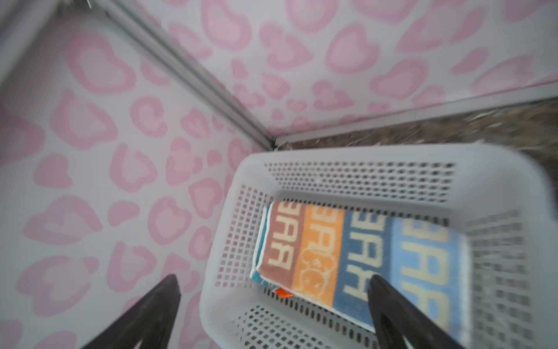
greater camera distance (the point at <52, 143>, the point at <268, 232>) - the point at <268, 232>
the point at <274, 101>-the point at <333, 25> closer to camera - the point at <333, 25>
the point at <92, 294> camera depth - 10 inches
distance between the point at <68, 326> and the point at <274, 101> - 17 inches
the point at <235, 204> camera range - 14 inches
